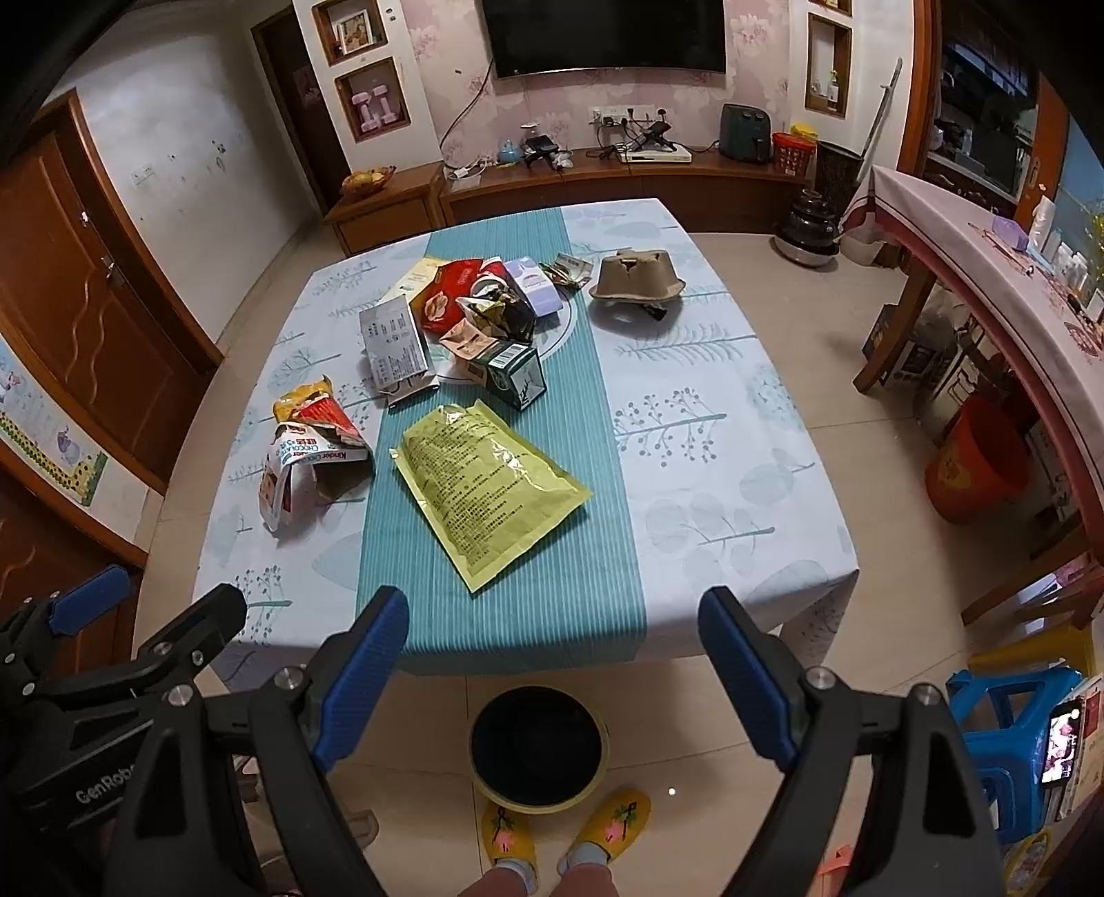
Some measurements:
Find the true width of the box at (508,368). Measure in cm. Digits only.
6.3
